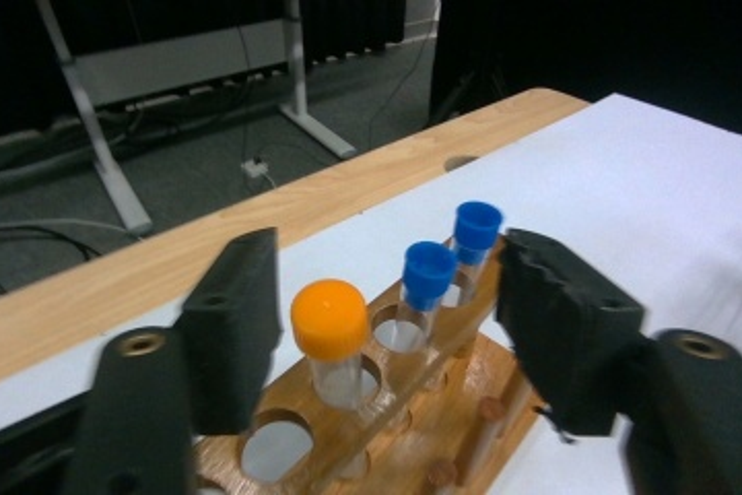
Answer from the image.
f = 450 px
From this vantage point, how far off is the orange-capped tube? Report lengths in inches. Round it. Don't use digits.
=> five inches
Could a parallel gripper set to 0.29 inches close around the orange-capped tube? (Y/N)
=> N
